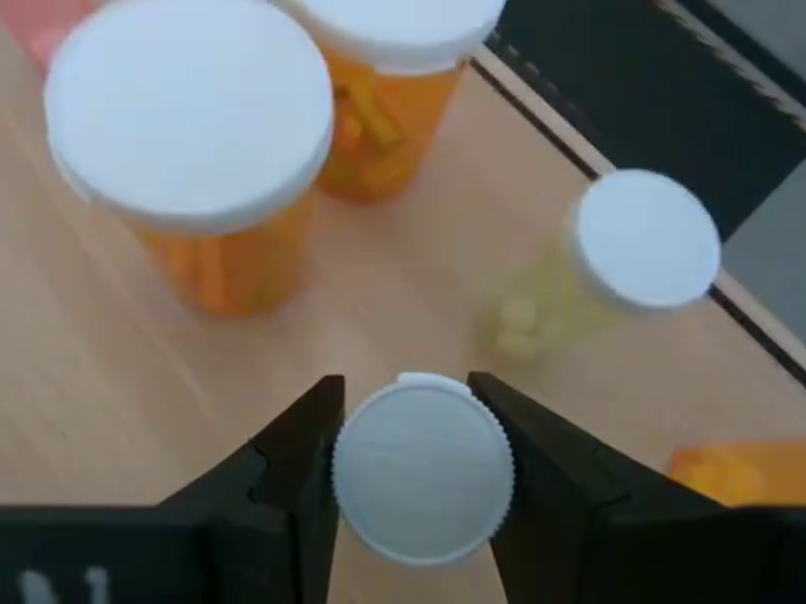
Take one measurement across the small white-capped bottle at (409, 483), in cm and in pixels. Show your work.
Actual span ≈ 2.7 cm
Endpoints: (353, 526), (496, 418)
Span in pixels = √((496 - 353)² + (526 - 418)²) = 179 px
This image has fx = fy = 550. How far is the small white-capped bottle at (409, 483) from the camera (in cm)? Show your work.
Depth = focal length × actual span / span in pixels = 550 × 2.7 / 179 = 8.3 cm
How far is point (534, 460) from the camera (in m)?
0.073
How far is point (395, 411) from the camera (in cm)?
8.4
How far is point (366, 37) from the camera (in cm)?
9.6
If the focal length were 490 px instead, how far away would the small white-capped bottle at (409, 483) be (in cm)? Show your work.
Depth = focal length × actual span / span in pixels = 490 × 2.7 / 179 = 7.4 cm
